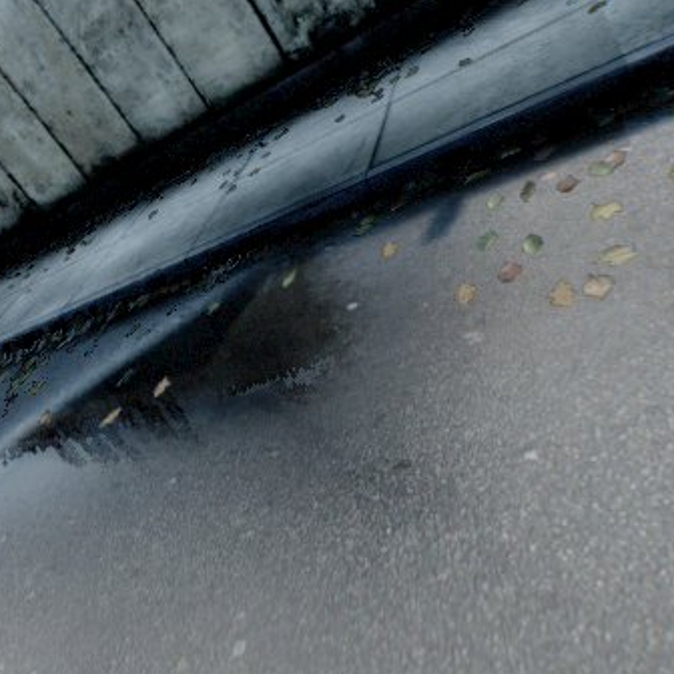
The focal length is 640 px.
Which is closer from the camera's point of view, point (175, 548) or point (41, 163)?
point (175, 548)

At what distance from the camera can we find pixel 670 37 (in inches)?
158

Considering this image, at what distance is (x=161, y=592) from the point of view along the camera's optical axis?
9.68 ft

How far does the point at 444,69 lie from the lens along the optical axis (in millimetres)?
5824

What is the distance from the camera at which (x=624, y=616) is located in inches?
79.4

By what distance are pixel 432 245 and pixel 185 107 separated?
5.20m

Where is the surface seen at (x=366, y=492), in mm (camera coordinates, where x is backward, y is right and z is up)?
(-2805, 95, -629)

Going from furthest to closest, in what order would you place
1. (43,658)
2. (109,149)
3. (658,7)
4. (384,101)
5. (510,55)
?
(109,149), (384,101), (510,55), (658,7), (43,658)

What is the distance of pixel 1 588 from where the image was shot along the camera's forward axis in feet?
11.8

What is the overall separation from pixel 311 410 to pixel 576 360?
4.18 ft

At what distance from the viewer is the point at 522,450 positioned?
2587 millimetres

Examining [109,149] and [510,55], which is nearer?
[510,55]

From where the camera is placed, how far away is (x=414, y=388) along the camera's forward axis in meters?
3.14

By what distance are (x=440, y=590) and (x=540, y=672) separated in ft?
1.30

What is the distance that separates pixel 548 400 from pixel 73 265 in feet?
22.3

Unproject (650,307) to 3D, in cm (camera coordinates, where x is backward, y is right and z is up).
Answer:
(-280, 121, 14)

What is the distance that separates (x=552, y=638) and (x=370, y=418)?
126 cm

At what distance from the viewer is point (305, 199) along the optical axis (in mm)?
5180

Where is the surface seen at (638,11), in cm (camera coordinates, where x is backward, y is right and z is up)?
(-453, 200, 223)

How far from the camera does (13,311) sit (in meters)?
7.76

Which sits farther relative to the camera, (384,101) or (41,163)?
(41,163)

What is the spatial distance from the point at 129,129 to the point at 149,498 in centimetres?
626

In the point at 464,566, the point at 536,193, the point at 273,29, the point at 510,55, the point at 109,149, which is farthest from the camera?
the point at 109,149
